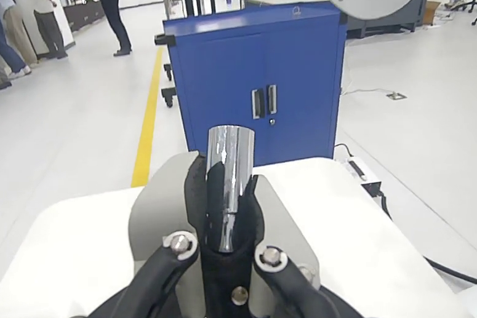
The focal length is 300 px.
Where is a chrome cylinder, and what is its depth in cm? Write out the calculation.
Position in the image: (230, 145)
Endpoints: (224, 252), (232, 126)
Size in pixels = sqrt((232 - 224)**2 + (252 - 126)**2) = 126 px
Physical size ~ 5.1 cm
Depth = focal length * physical size / size in pixels = 300 * 5.1 / 126 = 12.1 cm
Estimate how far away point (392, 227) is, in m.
0.436
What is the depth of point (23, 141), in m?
2.370
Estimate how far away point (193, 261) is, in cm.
8.8
